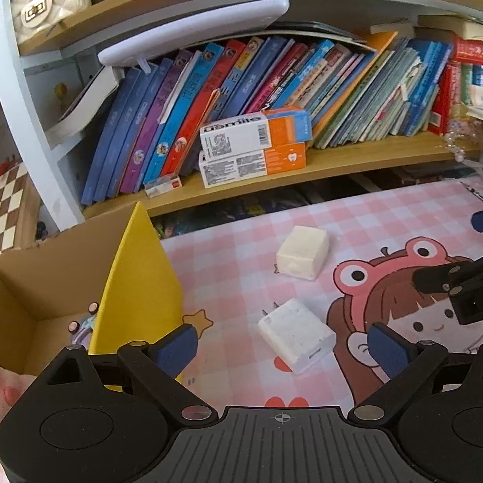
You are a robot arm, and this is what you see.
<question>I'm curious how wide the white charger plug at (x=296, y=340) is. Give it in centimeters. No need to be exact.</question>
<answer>4 centimeters.</answer>
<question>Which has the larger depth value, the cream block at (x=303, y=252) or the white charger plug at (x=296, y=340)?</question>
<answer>The cream block.</answer>
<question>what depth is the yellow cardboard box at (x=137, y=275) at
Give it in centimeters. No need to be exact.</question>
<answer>20 centimeters.</answer>
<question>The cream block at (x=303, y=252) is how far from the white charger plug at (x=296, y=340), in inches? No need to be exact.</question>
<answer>4 inches.</answer>
